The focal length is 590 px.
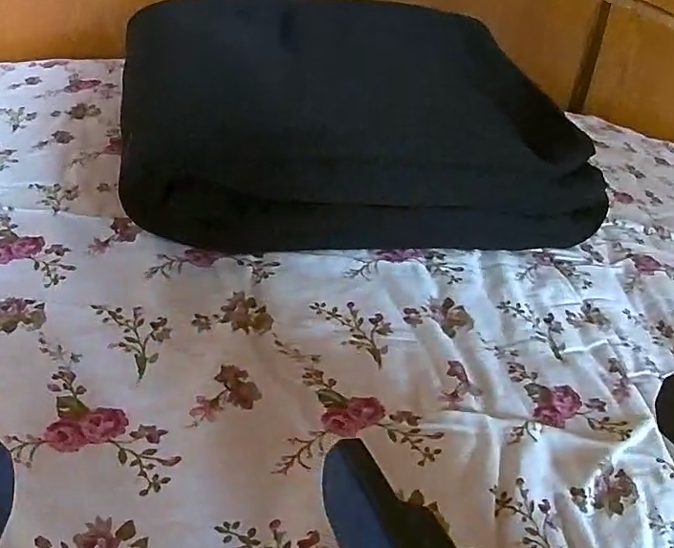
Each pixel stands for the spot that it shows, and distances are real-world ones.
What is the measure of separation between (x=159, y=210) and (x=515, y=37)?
49.8cm

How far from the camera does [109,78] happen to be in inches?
17.61

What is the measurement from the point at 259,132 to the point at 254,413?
0.443ft

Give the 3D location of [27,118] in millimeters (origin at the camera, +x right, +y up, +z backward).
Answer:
(-218, 116, -374)

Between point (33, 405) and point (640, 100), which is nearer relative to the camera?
point (33, 405)

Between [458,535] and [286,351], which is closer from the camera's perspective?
[458,535]

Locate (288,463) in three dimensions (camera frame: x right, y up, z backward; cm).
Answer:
(-1.5, -6.6, -20.1)

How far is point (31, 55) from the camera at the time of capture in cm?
49.8

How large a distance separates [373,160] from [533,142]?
119mm

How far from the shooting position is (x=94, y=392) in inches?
8.20

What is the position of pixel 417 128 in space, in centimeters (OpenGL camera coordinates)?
(4.7, 7.9, -31.9)

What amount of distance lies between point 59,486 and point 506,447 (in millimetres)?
167

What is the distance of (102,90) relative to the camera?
1.401 ft

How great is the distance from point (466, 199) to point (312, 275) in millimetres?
96

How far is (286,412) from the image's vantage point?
0.722 ft

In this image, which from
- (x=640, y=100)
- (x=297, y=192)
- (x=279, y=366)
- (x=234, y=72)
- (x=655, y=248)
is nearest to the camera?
(x=279, y=366)

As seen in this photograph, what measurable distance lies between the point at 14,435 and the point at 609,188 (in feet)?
1.55

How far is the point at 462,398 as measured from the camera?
24.0 cm

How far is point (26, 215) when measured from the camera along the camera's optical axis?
28.5 cm

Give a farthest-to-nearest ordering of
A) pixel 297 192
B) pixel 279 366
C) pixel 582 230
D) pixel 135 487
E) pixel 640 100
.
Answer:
pixel 640 100
pixel 582 230
pixel 297 192
pixel 279 366
pixel 135 487

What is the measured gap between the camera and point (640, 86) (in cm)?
67.0

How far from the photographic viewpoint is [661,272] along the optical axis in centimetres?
36.9

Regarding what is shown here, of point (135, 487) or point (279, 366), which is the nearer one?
point (135, 487)
